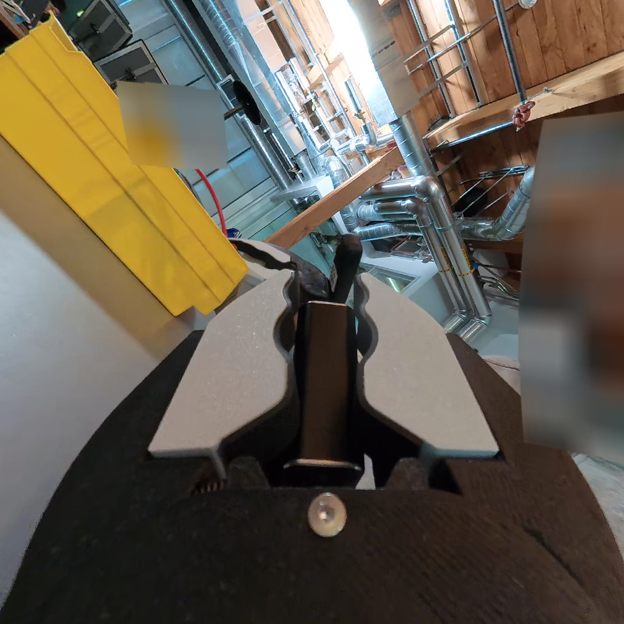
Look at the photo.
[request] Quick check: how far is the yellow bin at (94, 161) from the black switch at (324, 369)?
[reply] 13.5 in.
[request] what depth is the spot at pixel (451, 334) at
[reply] 3.5 in.
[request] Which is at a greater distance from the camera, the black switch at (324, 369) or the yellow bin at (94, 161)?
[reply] The yellow bin.
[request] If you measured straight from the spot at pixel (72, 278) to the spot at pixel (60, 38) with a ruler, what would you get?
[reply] 10.0 in.
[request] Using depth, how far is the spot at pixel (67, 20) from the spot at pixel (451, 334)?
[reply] 261.2 in.
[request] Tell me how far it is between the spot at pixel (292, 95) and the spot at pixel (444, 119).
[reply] 85.0 in.
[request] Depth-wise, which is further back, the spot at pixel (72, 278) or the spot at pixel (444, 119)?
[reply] The spot at pixel (444, 119).
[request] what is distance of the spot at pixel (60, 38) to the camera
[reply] 11.9 in.
